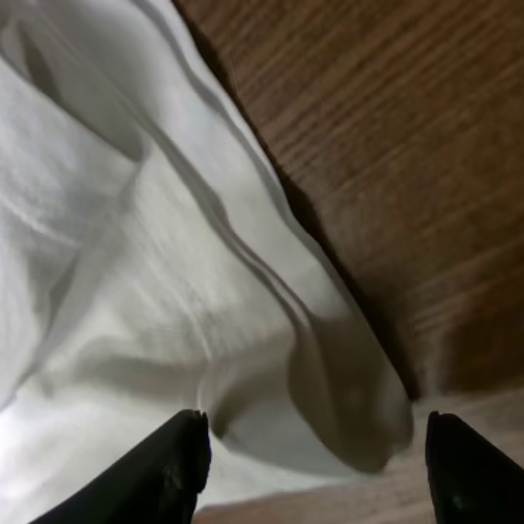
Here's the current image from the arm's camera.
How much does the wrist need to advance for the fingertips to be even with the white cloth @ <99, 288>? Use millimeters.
40
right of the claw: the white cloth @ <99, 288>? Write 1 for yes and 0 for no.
0
